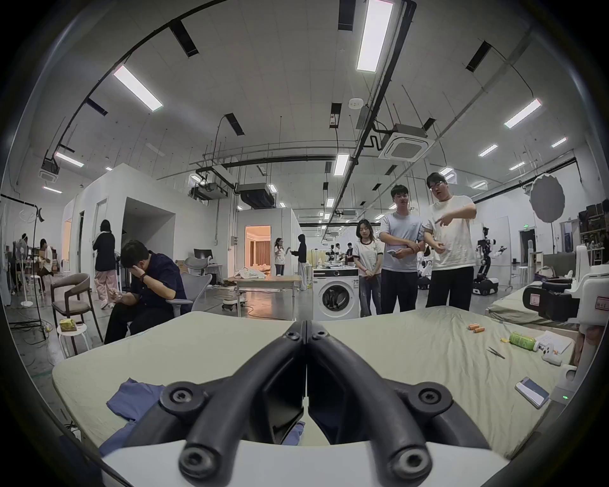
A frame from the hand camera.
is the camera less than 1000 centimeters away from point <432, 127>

yes

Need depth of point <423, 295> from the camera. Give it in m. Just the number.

3.842

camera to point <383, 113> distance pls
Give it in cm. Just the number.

424.2

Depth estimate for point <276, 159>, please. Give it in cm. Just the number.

476.3

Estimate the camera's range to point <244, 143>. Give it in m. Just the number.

6.004

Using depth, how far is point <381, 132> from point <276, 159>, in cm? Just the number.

296.1

